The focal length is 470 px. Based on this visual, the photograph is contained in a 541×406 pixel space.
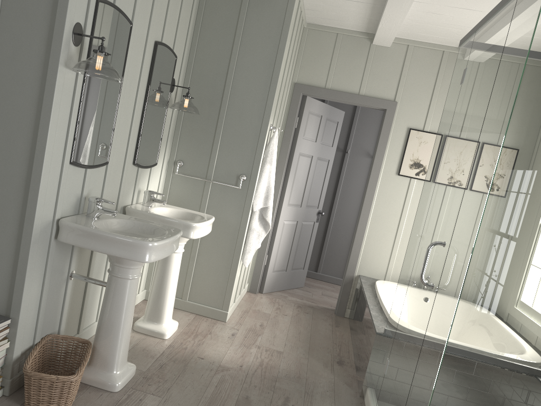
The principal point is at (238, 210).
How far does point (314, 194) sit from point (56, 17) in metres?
3.63

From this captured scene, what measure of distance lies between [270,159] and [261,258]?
1367mm

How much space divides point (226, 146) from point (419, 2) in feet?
5.93

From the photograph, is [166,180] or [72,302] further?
[166,180]

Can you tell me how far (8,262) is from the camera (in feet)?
7.47

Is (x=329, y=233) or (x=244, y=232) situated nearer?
(x=244, y=232)

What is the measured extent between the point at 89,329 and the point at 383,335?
1938 millimetres

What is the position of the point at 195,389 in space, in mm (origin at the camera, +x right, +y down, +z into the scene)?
(-254, 1063, 2774)

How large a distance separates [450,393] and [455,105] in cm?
155

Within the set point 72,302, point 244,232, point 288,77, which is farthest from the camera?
point 288,77

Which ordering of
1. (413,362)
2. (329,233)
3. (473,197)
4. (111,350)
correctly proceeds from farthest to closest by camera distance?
1. (329,233)
2. (111,350)
3. (413,362)
4. (473,197)

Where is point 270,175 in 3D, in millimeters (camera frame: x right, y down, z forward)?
(269, -291, 3876)

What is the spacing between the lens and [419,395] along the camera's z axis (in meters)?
2.02

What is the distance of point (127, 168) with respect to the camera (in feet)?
10.2

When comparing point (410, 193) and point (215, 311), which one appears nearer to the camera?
point (215, 311)

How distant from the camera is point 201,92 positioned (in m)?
3.81

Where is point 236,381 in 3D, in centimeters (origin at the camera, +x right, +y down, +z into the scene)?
(-1, 109, 298)

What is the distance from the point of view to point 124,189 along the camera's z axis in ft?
10.4

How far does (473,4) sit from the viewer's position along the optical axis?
3.33 metres

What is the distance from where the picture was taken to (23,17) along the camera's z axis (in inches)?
84.6

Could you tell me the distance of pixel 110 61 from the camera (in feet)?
8.37

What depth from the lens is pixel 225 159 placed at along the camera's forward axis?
12.5ft

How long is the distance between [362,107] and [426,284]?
4.03 m
